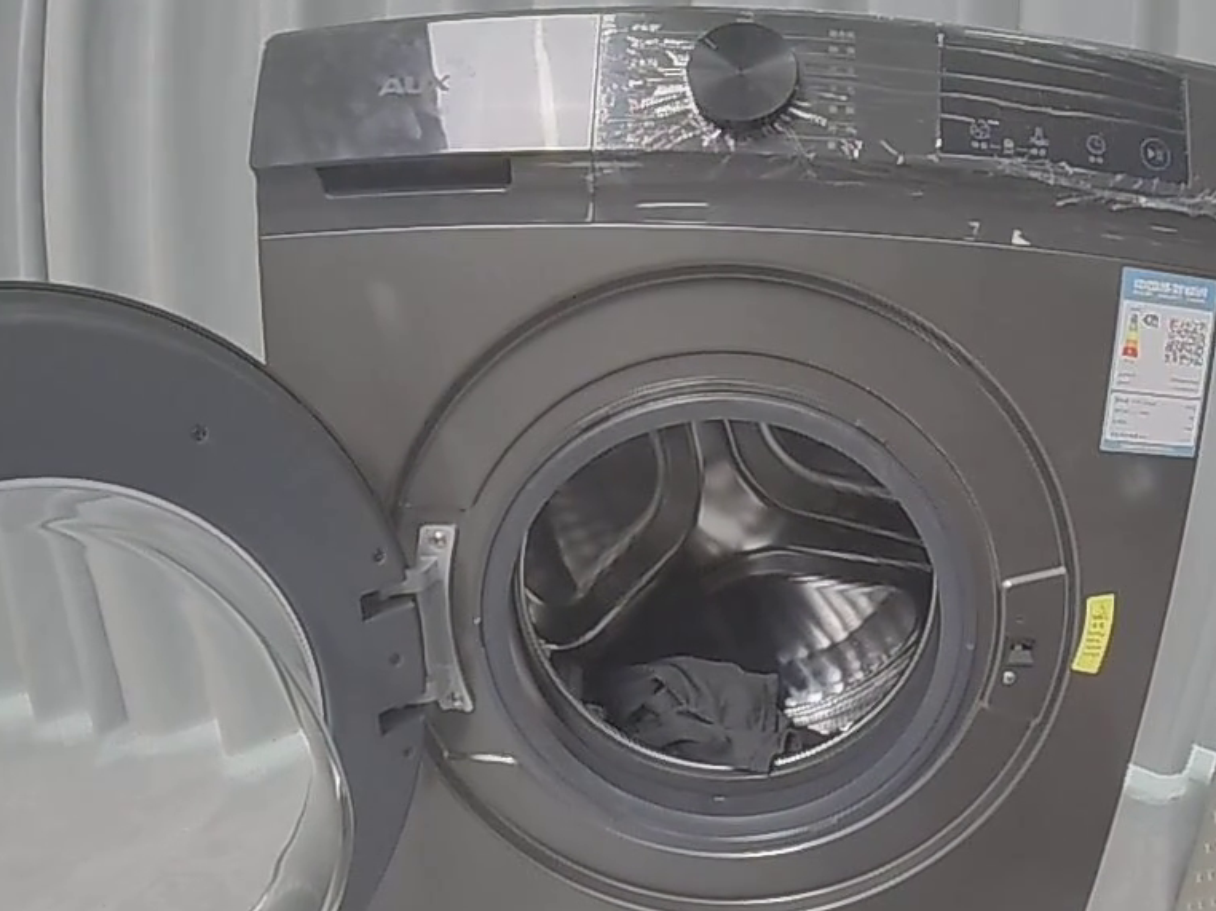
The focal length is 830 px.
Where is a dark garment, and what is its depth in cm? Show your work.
Pixel: (693, 709)
Edges: (593, 690), (785, 726)
Apparent size = sqrt((785 - 593)^2 + (726 - 690)^2) = 195 px
True size ≈ 18.2 cm
Distance = focal length * true size / apparent size = 830 * 18.2 / 195 = 77.5 cm
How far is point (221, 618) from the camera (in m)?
0.392
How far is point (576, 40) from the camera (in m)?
0.419
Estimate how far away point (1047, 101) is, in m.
0.418
